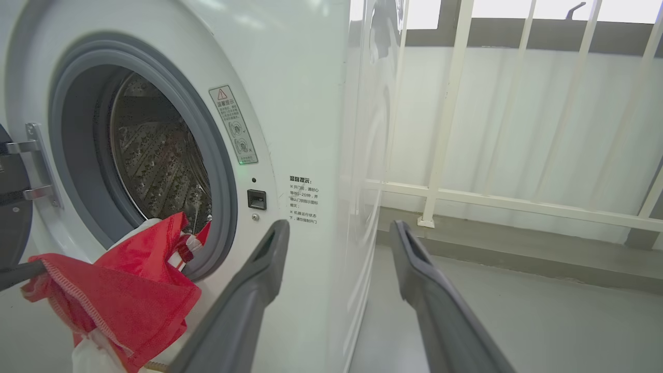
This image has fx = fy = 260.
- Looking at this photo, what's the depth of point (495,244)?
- 40.6 inches
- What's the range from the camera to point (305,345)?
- 12.1 inches
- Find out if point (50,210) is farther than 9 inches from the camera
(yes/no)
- Yes
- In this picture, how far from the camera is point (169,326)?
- 9.9 inches
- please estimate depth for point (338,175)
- 9.0 inches
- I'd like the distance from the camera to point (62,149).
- 14.4 inches
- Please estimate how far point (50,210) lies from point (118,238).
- 5.4 inches
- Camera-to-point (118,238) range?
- 16.3 inches
